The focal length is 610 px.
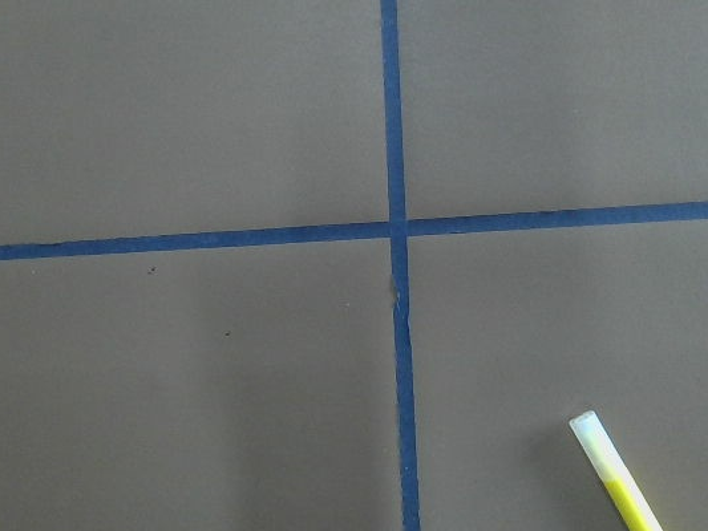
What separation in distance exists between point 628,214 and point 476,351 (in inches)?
4.69

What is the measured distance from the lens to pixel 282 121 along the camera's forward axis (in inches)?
15.33

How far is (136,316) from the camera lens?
0.394 meters

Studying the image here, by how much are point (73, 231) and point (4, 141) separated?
0.269 ft

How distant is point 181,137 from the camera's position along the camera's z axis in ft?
1.305

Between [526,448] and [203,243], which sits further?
[203,243]

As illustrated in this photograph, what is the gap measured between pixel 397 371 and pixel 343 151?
13.9 cm

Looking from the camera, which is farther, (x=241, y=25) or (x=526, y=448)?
(x=241, y=25)

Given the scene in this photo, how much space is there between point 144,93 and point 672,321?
1.165 feet

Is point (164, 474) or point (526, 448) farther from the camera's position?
point (164, 474)

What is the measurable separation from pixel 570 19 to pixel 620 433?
0.808 feet

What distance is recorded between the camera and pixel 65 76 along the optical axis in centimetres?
41.1

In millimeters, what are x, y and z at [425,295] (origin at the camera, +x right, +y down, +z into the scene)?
(43, 18, 370)

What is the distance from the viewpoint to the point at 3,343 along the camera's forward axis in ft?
1.327

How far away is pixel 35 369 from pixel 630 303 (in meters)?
0.373

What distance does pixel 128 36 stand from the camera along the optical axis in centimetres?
40.7

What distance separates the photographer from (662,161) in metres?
0.358

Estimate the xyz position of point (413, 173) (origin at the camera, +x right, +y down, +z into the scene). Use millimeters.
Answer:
(37, -57, 377)

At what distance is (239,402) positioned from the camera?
1.249 ft

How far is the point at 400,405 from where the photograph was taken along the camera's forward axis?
14.46 inches

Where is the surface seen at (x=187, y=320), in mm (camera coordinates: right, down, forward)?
(-105, 35, 389)
